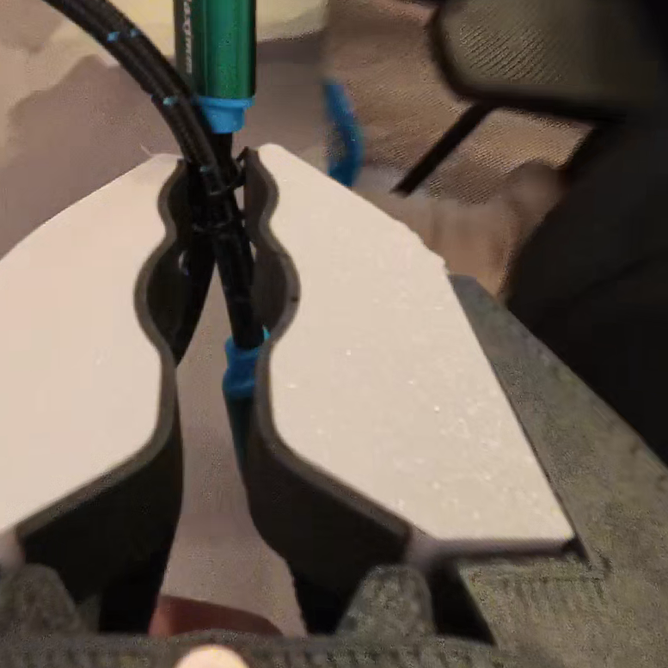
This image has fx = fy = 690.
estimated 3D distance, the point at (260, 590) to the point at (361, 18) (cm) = 146
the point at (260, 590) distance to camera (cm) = 28
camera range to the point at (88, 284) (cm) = 9
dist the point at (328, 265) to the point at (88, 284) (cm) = 3
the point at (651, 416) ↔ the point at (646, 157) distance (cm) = 11
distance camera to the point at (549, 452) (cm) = 8
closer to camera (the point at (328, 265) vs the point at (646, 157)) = point at (328, 265)
